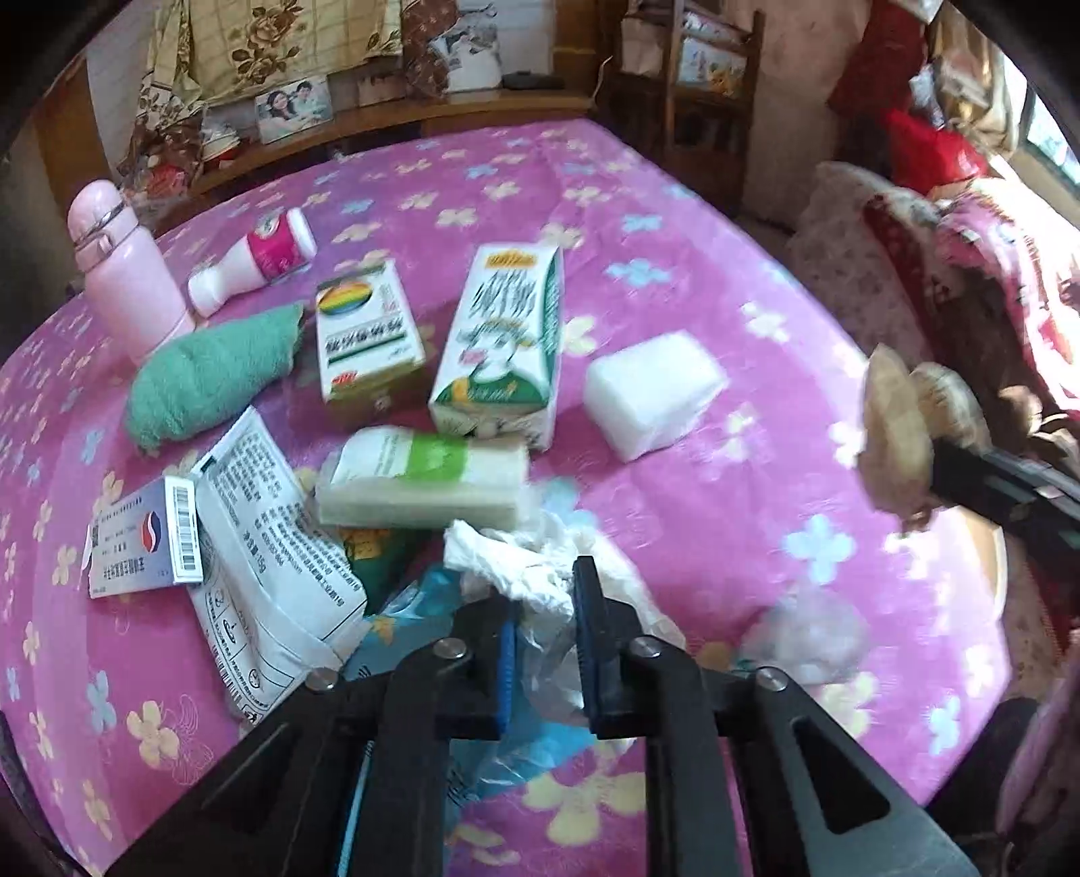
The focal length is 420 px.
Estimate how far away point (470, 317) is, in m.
0.178
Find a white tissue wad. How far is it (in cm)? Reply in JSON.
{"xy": [646, 394], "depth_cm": 16.6}
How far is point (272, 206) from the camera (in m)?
0.368
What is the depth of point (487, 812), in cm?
10.8
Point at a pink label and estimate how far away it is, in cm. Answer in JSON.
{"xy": [275, 251], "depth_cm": 23.5}
